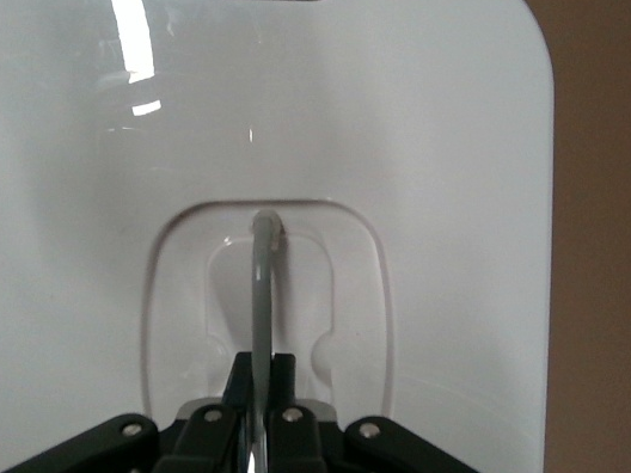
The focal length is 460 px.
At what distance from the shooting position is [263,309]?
159 millimetres

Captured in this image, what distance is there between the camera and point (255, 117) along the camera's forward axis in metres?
0.166

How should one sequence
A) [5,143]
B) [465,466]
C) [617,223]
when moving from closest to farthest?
[465,466], [5,143], [617,223]

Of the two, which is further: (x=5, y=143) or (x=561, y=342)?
(x=561, y=342)

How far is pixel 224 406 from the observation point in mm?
124

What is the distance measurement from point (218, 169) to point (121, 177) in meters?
0.036

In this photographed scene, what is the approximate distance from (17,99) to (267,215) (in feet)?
0.326

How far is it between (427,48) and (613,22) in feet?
1.153

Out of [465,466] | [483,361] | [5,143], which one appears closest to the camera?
[465,466]

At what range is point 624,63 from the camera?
16.40 inches

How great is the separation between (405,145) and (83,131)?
118 millimetres

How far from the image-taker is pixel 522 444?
188mm

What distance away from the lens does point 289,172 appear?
17.0 cm

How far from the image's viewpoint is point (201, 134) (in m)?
0.166

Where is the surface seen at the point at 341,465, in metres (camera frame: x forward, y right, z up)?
(0.109, 0.006, -0.053)

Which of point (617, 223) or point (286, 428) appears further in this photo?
point (617, 223)

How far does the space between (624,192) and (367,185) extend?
37.2 cm

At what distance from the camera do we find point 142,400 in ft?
0.566

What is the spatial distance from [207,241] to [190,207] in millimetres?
14

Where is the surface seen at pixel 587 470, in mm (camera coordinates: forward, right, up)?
(479, 270, -232)

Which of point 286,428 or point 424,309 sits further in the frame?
point 424,309

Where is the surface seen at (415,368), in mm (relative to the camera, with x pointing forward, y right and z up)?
(181, 38, -50)

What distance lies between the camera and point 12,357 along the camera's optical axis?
165mm
